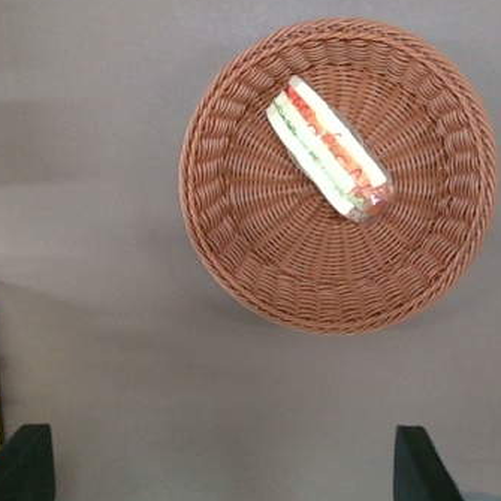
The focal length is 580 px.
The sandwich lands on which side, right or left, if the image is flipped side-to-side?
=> Left.
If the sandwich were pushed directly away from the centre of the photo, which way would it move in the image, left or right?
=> Right.
